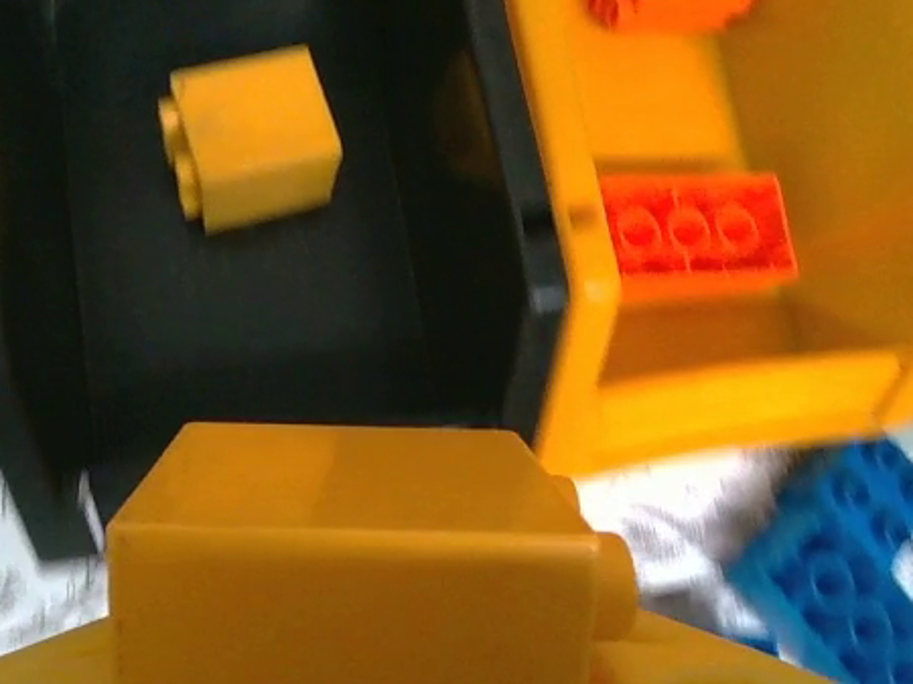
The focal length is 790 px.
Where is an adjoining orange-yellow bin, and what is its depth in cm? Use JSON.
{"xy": [849, 88], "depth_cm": 22.0}
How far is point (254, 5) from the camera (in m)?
0.249
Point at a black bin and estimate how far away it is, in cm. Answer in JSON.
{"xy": [402, 305], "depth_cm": 23.6}
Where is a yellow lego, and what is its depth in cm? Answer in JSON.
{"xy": [248, 128], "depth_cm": 20.5}
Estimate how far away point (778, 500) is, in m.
0.245
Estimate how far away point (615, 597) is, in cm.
7.1
